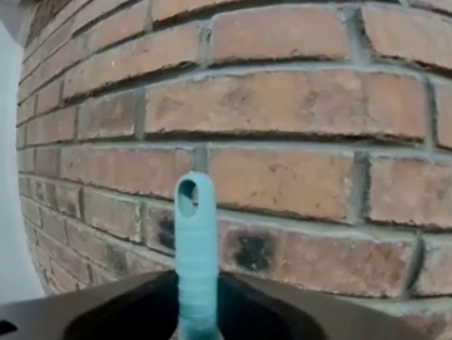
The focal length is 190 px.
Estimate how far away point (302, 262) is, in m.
0.124
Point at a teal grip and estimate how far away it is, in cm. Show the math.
Position in the image: (194, 193)
Endpoints: (175, 264), (217, 262)
Apparent size = √((217 - 175)² + (264 - 262)²) = 42 px
True size ≈ 2.3 cm
Distance from the camera = focal length · true size / apparent size = 190 · 2.3 / 42 = 10.4 cm
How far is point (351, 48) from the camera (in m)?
0.097
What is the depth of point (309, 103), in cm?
11.5
